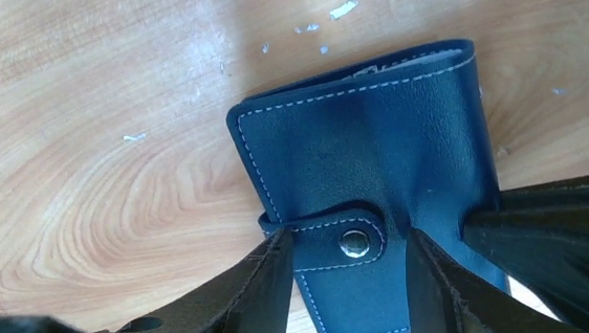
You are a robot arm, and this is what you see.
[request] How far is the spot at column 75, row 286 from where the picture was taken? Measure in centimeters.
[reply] 18.1 cm.
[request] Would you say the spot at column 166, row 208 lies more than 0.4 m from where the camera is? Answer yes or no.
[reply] No.
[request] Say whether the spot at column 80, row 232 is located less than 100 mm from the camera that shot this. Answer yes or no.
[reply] No.
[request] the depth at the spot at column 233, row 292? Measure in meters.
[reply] 0.091 m.
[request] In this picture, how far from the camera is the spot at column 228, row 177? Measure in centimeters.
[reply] 16.1 cm.
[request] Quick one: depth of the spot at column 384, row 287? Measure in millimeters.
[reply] 158 mm.
